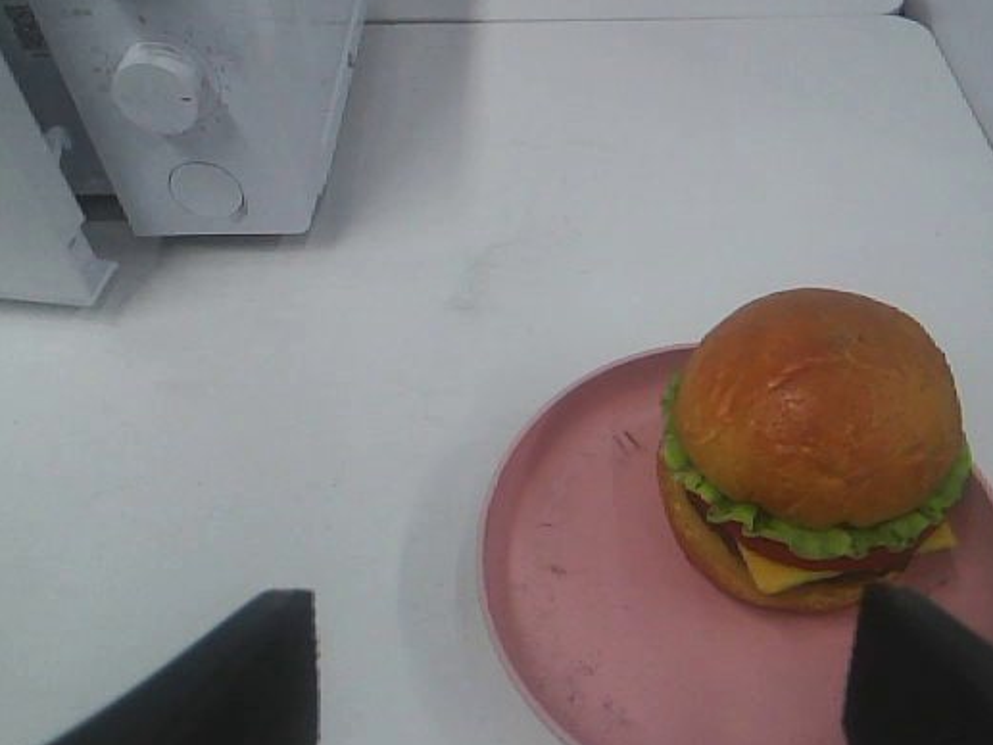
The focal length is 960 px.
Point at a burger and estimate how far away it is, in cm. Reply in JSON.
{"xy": [817, 446], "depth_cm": 32.6}
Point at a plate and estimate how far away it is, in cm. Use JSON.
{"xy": [582, 619], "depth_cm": 38.1}
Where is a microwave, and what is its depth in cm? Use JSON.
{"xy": [181, 98], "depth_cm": 43.2}
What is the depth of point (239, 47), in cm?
43.1
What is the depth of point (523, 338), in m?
0.488
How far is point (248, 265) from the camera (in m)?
0.524
